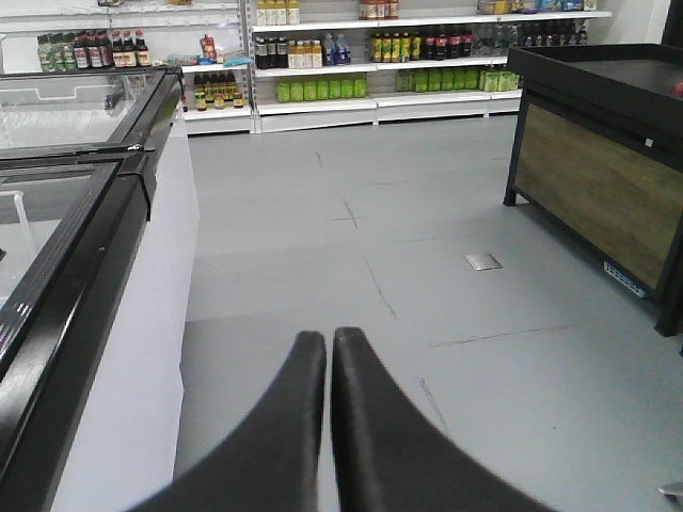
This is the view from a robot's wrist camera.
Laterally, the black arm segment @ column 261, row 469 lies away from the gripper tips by 10 mm left.
